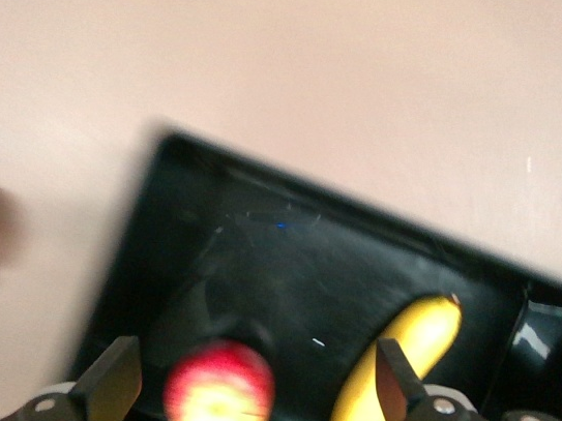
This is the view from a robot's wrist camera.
Query: How far is the point at 80,46 from me, looking through this camera?
A) 616 mm
B) 192 mm
C) 344 mm
Result: C)
Query: Checking: how far is the point at 30,68 from the point at 378,282?
A) 670 mm
B) 352 mm
C) 185 mm
Result: B)
Query: Estimate the true distance between the point at 449,233 and the point at 80,46.
A) 548 mm
B) 355 mm
C) 149 mm
D) 230 mm
Result: B)
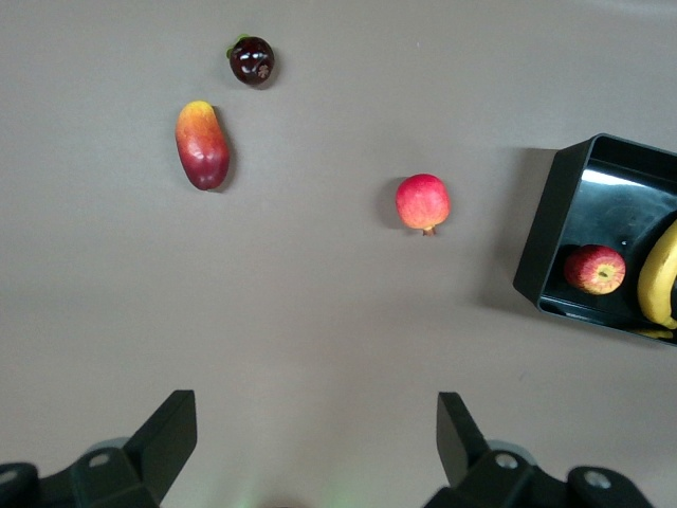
Query: How far is the point at 383,240 from me, looking through this camera?
A) 1207 mm
B) 634 mm
C) 333 mm
Result: B)
Query: Checking: how far is the point at 378,258 from the point at 378,473?
A) 193 mm
B) 378 mm
C) 98 mm
D) 50 mm
Result: B)
Query: Estimate the true distance between the point at 213,375 and the point at 383,240.
A) 220 mm
B) 136 mm
C) 354 mm
Result: C)
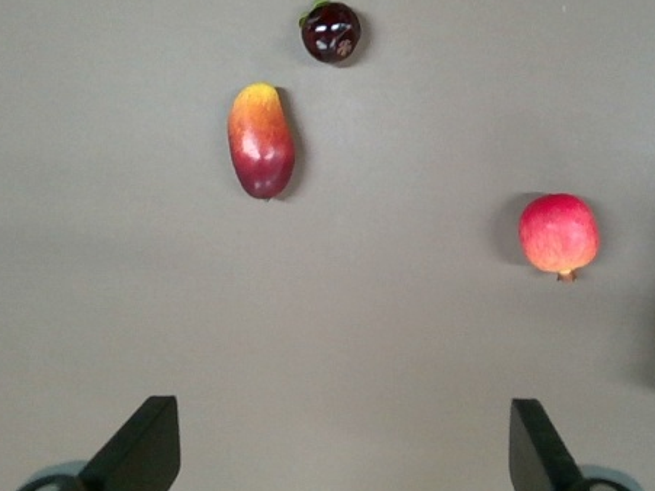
Query: How far is the point at 387,111 from me, looking through this camera?
A) 317 mm
B) 595 mm
Result: B)
Query: Checking: how far is the point at 64,100 from the point at 620,122?
A) 312 mm
B) 2549 mm
C) 629 mm
D) 1266 mm
Result: C)
Query: Estimate the true distance between the point at 616,224 and the point at 493,448.
A) 286 mm
B) 403 mm
C) 202 mm
Result: A)
